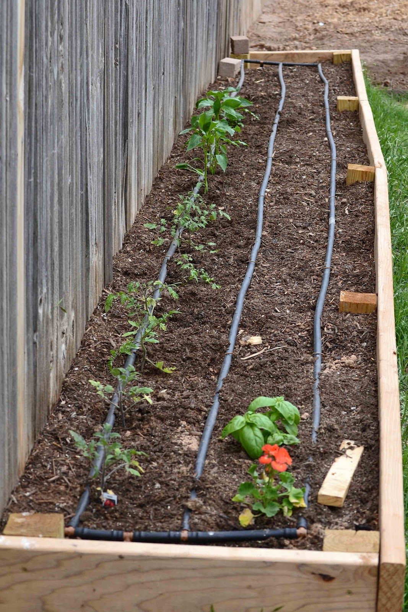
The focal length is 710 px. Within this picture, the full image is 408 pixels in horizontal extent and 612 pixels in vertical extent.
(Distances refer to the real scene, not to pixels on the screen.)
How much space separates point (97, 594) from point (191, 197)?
9.17 feet

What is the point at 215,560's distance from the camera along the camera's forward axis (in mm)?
2029

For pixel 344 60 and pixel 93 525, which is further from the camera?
pixel 344 60

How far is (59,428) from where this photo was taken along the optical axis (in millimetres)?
2691

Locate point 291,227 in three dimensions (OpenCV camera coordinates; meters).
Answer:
(0.55, -0.49, 4.42)

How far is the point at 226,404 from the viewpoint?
9.41ft

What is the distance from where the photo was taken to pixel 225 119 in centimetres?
514

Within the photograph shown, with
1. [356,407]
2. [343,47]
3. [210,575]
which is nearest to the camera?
[210,575]

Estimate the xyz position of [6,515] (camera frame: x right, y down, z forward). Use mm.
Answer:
(-626, 663, 2246)

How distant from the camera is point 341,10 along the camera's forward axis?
42.7 ft

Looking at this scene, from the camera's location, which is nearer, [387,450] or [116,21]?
[387,450]

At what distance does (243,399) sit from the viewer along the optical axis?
2898mm

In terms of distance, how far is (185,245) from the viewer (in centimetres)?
413

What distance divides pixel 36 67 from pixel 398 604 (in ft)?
6.67

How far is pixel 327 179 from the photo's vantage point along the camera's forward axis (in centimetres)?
504

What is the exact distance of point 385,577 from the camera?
2.00 metres

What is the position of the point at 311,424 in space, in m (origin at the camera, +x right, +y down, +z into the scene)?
(0.42, 0.46, 2.75)

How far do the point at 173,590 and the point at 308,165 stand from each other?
3.82 meters

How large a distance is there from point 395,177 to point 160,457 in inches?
152

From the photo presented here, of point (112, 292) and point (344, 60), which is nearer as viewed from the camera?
point (112, 292)

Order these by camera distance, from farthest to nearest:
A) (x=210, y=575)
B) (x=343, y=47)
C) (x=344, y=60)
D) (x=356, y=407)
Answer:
(x=343, y=47)
(x=344, y=60)
(x=356, y=407)
(x=210, y=575)

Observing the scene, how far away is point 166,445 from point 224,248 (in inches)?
70.3

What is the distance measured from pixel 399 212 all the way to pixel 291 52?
372cm
